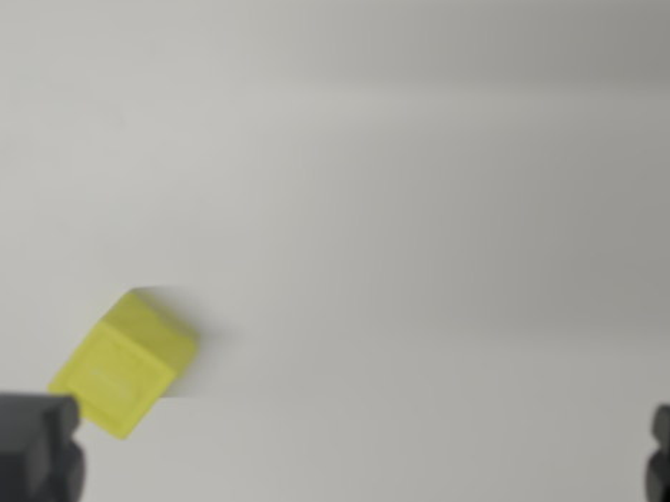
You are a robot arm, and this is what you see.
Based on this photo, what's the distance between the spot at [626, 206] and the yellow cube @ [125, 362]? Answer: 0.313 m
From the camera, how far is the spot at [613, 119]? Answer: 0.428 m
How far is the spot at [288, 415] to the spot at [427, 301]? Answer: 0.120 m
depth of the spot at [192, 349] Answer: 0.466 m
